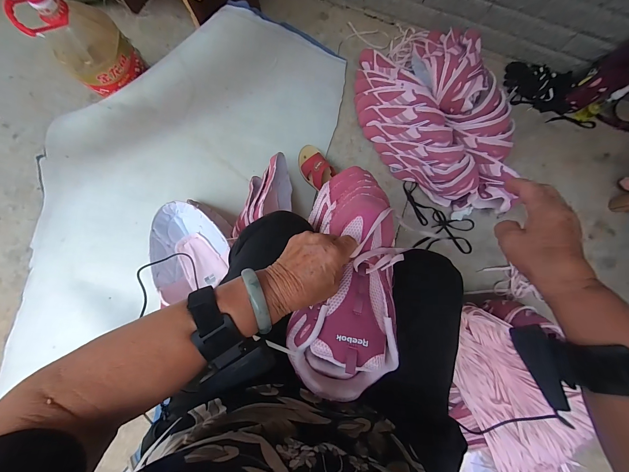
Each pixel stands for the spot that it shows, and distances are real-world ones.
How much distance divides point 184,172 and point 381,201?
67.5 cm

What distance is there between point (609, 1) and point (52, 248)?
1.566 metres

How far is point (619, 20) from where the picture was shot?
64.2 cm

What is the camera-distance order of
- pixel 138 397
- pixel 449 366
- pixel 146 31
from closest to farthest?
pixel 138 397
pixel 449 366
pixel 146 31

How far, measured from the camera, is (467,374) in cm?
58.7

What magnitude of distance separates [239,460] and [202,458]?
0.028 metres

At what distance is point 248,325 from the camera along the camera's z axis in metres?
0.250

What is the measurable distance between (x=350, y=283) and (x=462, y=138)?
0.648 m

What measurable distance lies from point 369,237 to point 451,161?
1.669 feet

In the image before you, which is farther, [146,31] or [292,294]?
[146,31]

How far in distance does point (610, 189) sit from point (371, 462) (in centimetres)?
100.8

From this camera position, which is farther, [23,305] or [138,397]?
[23,305]

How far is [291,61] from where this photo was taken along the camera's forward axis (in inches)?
32.32

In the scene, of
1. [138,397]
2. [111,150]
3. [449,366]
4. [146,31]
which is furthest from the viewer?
[146,31]

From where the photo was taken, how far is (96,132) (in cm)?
71.0

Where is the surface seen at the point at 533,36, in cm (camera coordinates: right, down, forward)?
(61.3, -55.7, 75.3)

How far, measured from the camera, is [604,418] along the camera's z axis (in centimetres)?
21.9

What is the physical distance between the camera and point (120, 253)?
804 mm

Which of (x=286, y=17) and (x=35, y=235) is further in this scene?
(x=286, y=17)

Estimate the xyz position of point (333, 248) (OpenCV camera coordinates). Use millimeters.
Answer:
(19, 12, 270)

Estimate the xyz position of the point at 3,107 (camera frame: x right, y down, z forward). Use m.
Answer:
(-0.996, -0.411, 0.863)

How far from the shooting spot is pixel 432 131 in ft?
2.261

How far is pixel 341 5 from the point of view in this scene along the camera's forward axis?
88.9cm
